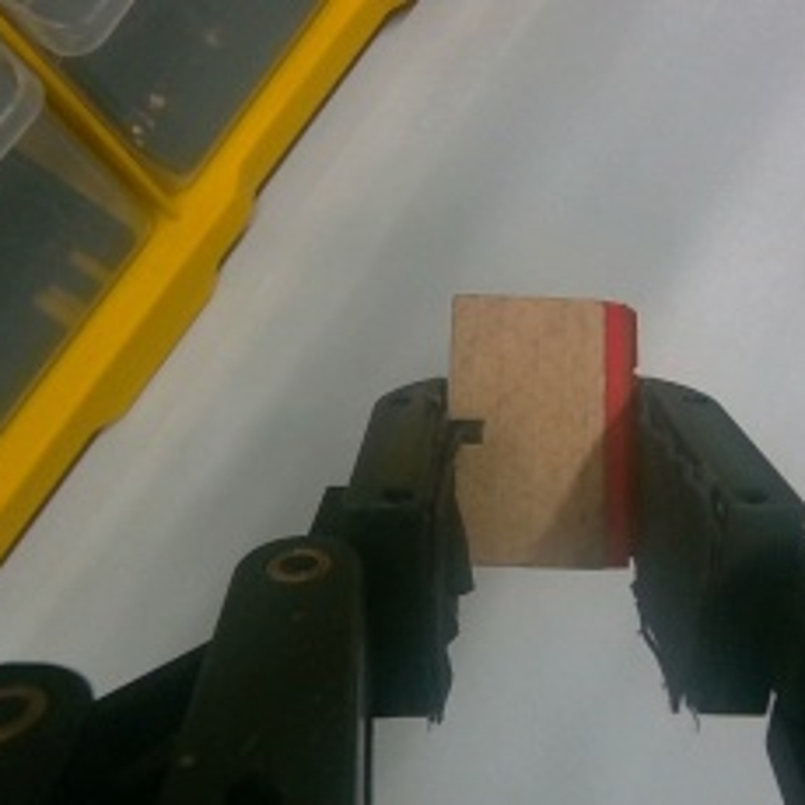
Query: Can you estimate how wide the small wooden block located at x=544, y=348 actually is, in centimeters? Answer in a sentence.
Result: Edge to edge, the small wooden block located at x=544, y=348 spans 1.7 cm.
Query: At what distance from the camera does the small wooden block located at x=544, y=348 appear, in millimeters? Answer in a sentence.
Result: In camera coordinates, the small wooden block located at x=544, y=348 has a depth of 89 mm.
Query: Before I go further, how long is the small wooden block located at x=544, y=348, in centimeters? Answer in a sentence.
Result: At its longest, the small wooden block located at x=544, y=348 measures roughly 3.1 cm.
